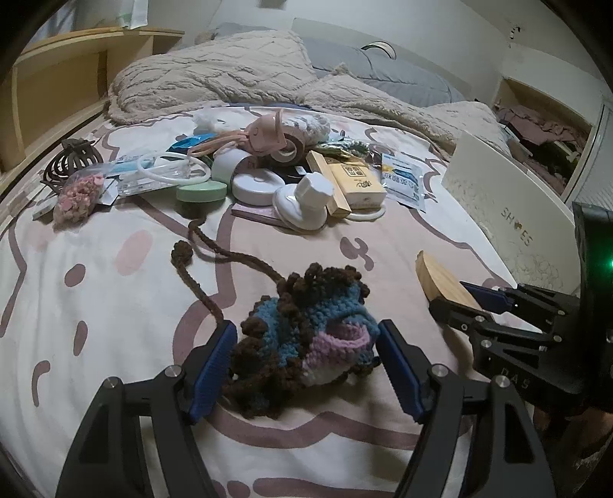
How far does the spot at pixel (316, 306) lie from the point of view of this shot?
~0.11 m

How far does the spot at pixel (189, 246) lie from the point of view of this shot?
~0.15 m

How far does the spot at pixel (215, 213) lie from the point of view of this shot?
~0.19 m

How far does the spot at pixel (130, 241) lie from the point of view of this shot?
~0.15 m

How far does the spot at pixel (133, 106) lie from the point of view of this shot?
~0.30 m

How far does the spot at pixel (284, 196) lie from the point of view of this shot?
~0.19 m

